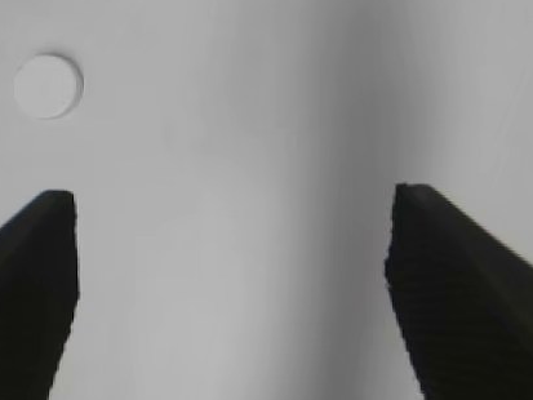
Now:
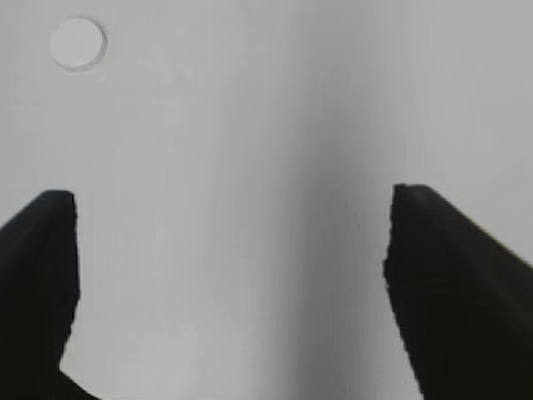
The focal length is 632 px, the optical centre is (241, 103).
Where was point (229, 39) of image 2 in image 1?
[232, 80]
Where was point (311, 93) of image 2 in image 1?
[332, 151]
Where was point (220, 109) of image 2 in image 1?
[221, 170]
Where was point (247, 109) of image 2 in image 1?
[253, 170]
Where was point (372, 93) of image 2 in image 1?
[407, 152]
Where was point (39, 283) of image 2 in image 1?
on the gripper
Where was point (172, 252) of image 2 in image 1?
[167, 341]
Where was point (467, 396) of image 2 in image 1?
on the gripper
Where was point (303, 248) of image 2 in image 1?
[318, 340]
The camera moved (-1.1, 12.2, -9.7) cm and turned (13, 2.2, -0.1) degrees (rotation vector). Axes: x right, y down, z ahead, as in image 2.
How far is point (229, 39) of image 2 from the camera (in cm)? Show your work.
Same point in image 1: (232, 80)
Lens distortion: small
With the camera's turn undone = (232, 80) rotated by (-13, -2.2, 0.1) degrees = (207, 225)
Parallax in y = 225 - 39 = 186 px
Pixels from centre = 225 - 103 = 122 px
Depth = (focal length * move down - pixels from centre * move ahead) / parallax = (632 * 12.2 - 122 * (-9.7)) / 186 = (7710.4 - (-1183.4)) / 186 = 8893.8 / 186 = 47.8 cm
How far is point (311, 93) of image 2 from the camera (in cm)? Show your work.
Same point in image 1: (332, 151)
Lens distortion: small
With the camera's turn undone = (332, 151) rotated by (-13, -2.2, 0.1) degrees = (311, 300)
Parallax in y = 300 - 93 = 207 px
Pixels from centre = 300 - 103 = 197 px
Depth = (focal length * move down - pixels from centre * move ahead) / parallax = (632 * 12.2 - 197 * (-9.7)) / 207 = (7710.4 - (-1910.9)) / 207 = 9621.3 / 207 = 46.5 cm
